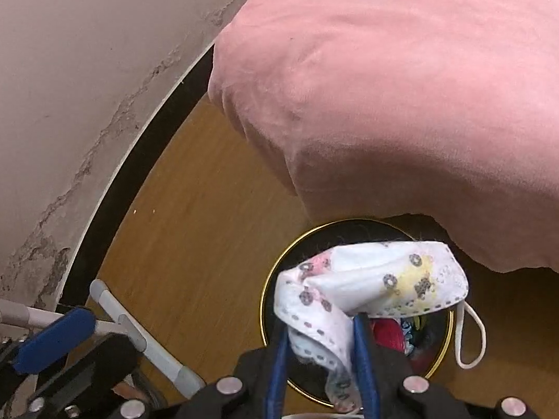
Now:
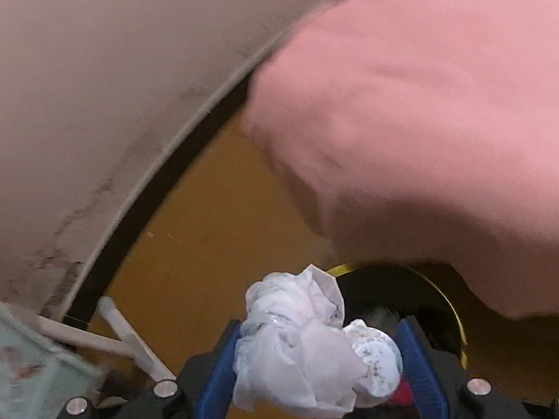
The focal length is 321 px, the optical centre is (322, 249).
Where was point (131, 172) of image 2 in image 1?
[110, 153]
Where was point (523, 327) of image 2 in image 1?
[517, 282]
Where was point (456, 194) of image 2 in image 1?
[423, 137]
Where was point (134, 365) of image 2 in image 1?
[128, 346]
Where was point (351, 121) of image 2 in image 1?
[308, 72]
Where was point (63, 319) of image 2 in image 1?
[56, 307]
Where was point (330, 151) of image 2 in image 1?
[288, 104]
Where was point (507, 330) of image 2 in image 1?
[499, 285]
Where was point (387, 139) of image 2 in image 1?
[346, 85]
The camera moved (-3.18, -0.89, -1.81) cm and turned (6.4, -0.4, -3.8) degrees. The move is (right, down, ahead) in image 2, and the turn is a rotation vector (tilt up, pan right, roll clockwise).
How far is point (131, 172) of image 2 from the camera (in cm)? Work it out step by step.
In image 1: (110, 153)
Lens distortion: too large to triangulate
Depth by eye ≈ 82.2 cm
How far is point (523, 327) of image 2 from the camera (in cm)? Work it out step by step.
In image 1: (517, 282)
Lens distortion: too large to triangulate
Depth by eye ≈ 54.9 cm
